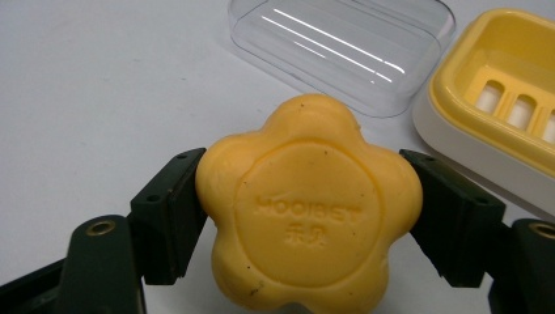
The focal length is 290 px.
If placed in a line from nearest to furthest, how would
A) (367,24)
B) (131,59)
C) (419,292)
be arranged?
(419,292), (131,59), (367,24)

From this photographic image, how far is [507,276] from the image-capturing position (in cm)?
6.2

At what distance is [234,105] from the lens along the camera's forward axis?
163 mm

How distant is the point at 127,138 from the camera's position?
0.496 ft

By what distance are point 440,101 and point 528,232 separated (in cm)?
7.9

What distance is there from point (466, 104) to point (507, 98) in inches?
2.46

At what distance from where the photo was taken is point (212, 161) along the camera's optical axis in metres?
0.070

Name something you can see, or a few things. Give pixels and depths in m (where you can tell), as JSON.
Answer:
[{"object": "clear plastic lid", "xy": [343, 50]}, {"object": "yellow flower-shaped soap bar", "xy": [312, 207], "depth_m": 0.066}, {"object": "yellow soap dish", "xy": [500, 92], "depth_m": 0.161}]

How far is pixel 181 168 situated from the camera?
0.079m

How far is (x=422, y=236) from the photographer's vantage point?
81mm

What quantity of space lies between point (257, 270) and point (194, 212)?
0.024m

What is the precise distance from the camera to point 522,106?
0.157 metres

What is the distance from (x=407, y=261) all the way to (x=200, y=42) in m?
0.176

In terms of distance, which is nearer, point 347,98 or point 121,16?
point 347,98

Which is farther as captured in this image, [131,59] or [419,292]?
[131,59]

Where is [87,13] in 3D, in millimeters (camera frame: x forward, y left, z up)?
(204, 137, 103)

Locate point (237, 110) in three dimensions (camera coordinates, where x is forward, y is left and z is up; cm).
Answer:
(16.2, 2.2, 2.6)

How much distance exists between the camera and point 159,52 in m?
0.184
